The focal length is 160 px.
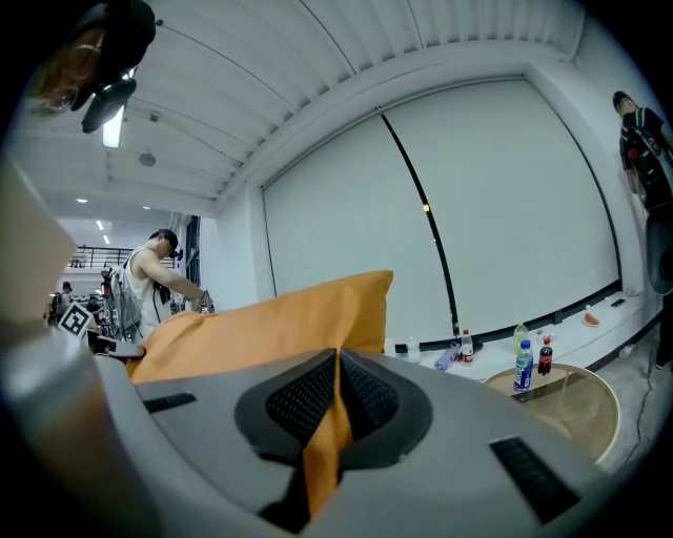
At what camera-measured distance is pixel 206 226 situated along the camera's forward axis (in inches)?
104.16

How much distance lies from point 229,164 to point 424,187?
95.97 inches

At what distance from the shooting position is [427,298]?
1.011m

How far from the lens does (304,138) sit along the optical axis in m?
1.405

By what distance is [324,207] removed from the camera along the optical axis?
144.6 centimetres

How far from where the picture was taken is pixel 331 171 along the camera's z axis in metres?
1.405

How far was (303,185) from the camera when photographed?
5.216 feet

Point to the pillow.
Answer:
(274,321)

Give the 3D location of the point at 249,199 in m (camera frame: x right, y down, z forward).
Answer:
(-1.179, -0.948, 1.790)

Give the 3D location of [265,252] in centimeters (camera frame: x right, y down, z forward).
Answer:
(-92.5, -23.3, 184.4)

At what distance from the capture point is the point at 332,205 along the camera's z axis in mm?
1399

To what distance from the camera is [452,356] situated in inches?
31.13

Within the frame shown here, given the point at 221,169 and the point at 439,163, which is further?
the point at 221,169

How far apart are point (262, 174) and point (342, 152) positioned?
1.156 metres

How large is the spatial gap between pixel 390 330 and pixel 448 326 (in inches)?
16.62

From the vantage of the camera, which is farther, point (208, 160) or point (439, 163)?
point (208, 160)

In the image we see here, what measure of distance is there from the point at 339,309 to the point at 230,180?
2.870 m

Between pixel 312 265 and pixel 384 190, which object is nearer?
pixel 384 190
